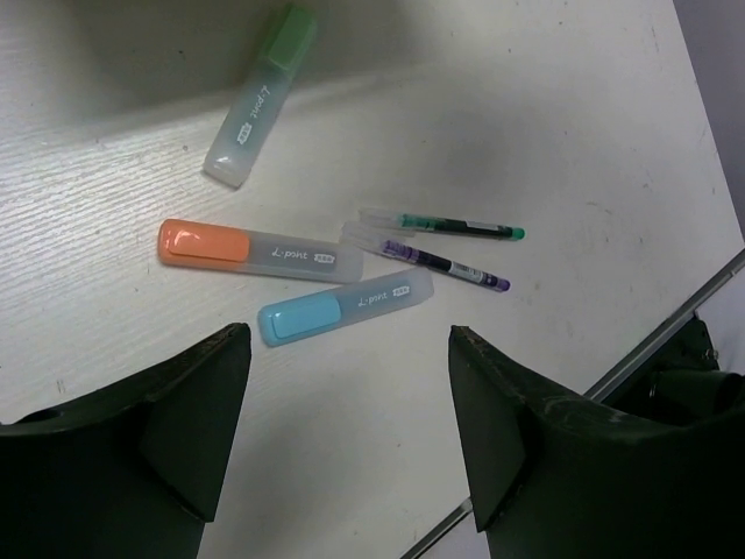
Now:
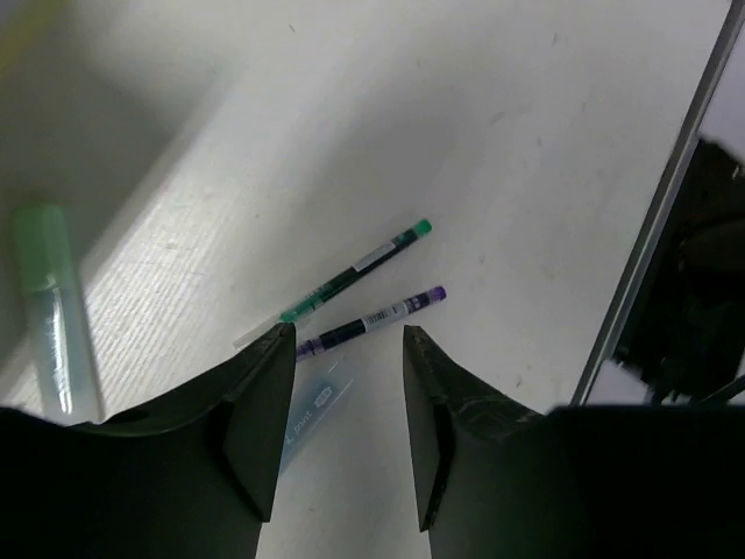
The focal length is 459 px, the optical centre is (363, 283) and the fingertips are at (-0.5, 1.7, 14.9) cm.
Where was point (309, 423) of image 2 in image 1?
[383, 301]
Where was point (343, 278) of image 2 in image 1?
[455, 227]
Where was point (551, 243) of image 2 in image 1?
[582, 311]
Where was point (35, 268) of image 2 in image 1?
[283, 49]
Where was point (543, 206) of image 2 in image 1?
[589, 283]
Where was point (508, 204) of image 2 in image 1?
[570, 263]
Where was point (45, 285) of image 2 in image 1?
[283, 66]
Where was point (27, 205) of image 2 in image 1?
[304, 10]
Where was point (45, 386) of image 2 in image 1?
[225, 130]
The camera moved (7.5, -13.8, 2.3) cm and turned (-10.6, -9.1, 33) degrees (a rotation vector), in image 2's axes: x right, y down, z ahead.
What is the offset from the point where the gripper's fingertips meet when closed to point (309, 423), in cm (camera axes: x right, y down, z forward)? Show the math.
Match in image 1: (383, 301)
Lens distortion: small
Without the rotation = (383, 301) rotated by (10.6, 9.1, -33) degrees = (436, 184)
Shift in y = 184 - 423 = -239 px
Pixels from centre = 184 - 283 = -99 px
Depth = (focal length × move down - pixels from centre × move ahead) / shift = (459 × (-13.8) - (-99) × 2.3) / (-239) = (-6334.2 - (-227.7)) / (-239) = -6106.5 / (-239) = 25.6 cm
Right of the camera = (x - centre x) × depth / focal length = (309 - 363) × 25.6 / 459 = -3.0 cm
Down from the camera = (y - centre y) × depth / focal length = (423 - 283) × 25.6 / 459 = 7.8 cm
Offset = (right, down, depth) - fingertips = (-3.0, 7.8, 25.6) - (-0.5, 1.7, 14.9) = (-2.5, 6.1, 10.7) cm
Between the fingers? no
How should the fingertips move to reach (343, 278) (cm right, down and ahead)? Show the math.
Match in image 1: (455, 227)
Lens distortion: small
Without the rotation = (455, 227) rotated by (10.6, 9.1, -33) degrees = (461, 71)
Shift in y = 71 - 278 = -207 px
Pixels from centre = 71 - 283 = -212 px
Depth = (focal length × move down - pixels from centre × move ahead) / shift = (459 × (-13.8) - (-212) × 2.3) / (-207) = (-6334.2 - (-487.6)) / (-207) = -5846.6 / (-207) = 28.2 cm
Right of the camera = (x - centre x) × depth / focal length = (343 - 363) × 28.2 / 459 = -1.2 cm
Down from the camera = (y - centre y) × depth / focal length = (278 - 283) × 28.2 / 459 = -0.3 cm
Offset = (right, down, depth) - fingertips = (-1.2, -0.3, 28.2) - (-0.5, 1.7, 14.9) = (-0.7, -2.0, 13.3) cm
Between the fingers? no
